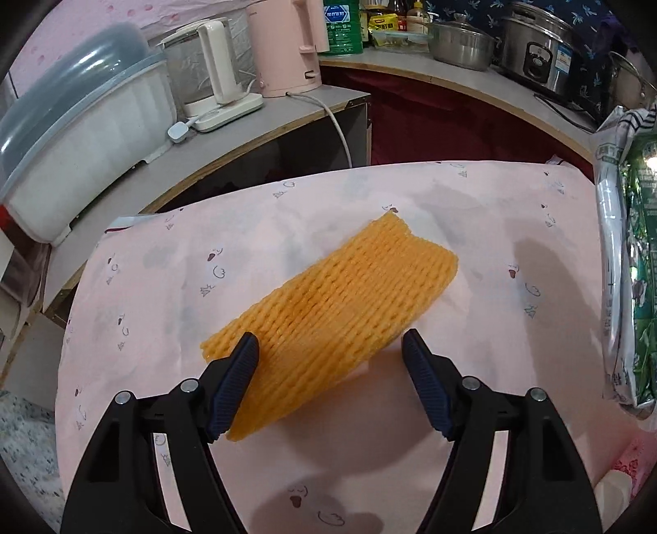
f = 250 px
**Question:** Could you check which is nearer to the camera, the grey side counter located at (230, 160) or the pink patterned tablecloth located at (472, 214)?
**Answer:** pink patterned tablecloth

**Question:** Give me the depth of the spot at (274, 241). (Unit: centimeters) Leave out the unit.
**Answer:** 17.0

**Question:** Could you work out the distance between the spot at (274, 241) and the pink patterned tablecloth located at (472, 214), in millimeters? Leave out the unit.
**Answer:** 146

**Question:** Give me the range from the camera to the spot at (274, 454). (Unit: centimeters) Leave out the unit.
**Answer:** 9.4

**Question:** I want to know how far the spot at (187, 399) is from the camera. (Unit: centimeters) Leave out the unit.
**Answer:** 6.4

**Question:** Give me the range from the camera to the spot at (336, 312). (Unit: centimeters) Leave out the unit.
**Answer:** 12.0

